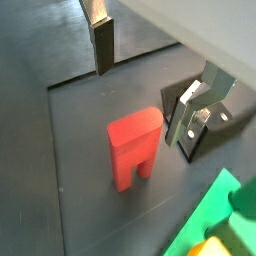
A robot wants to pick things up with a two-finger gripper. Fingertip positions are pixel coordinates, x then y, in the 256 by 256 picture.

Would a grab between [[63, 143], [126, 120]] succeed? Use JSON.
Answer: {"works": false, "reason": "misses"}

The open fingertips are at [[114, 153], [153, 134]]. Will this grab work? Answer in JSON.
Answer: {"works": false, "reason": "too_narrow"}

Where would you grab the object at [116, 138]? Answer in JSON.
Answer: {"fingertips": [[103, 158], [163, 129]]}

